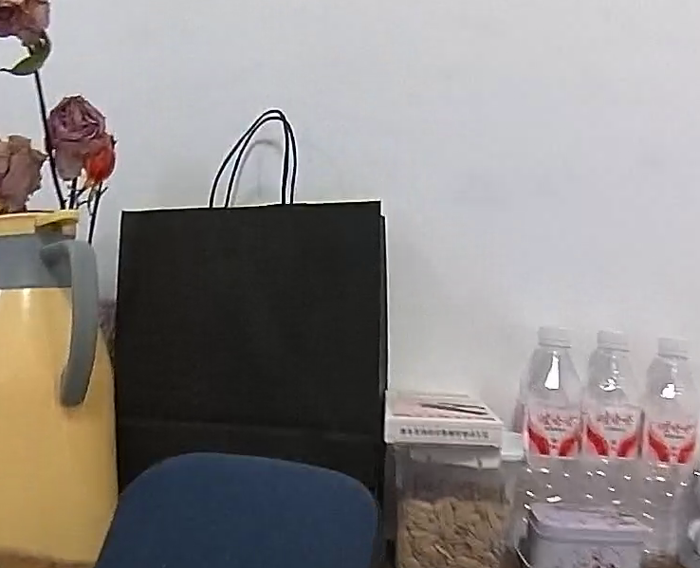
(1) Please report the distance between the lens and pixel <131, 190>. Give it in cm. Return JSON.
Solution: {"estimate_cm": 75.3}
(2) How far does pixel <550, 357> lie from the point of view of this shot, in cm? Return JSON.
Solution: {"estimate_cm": 67.6}
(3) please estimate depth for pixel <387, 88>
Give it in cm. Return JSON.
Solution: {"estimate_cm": 72.9}
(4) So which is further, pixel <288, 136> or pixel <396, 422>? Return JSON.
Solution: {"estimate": "pixel <288, 136>"}
